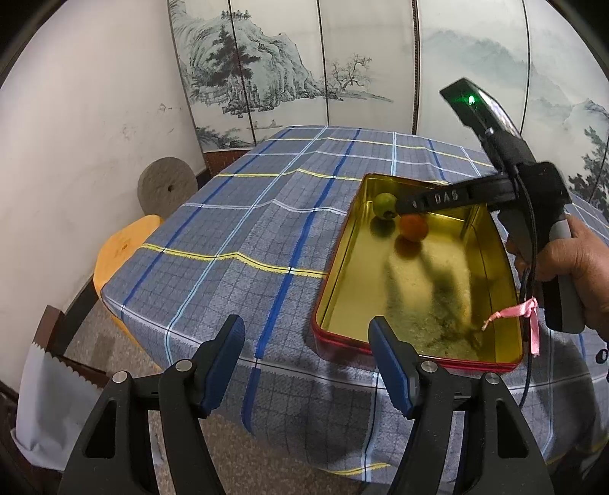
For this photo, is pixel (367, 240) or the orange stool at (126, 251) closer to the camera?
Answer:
pixel (367, 240)
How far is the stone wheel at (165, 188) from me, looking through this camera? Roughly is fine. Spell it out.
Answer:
one thousand three hundred two millimetres
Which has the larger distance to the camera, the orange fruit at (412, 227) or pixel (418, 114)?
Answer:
pixel (418, 114)
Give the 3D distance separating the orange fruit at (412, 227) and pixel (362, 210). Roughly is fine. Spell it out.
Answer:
eighty-two millimetres
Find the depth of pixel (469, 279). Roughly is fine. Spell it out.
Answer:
two hundred twenty-one millimetres
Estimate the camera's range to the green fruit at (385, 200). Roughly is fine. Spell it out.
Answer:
two hundred seventy-eight millimetres
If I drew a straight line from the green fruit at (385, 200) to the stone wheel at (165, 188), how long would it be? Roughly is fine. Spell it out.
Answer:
one thousand five hundred two millimetres
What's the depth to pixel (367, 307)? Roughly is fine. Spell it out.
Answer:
two hundred fourteen millimetres
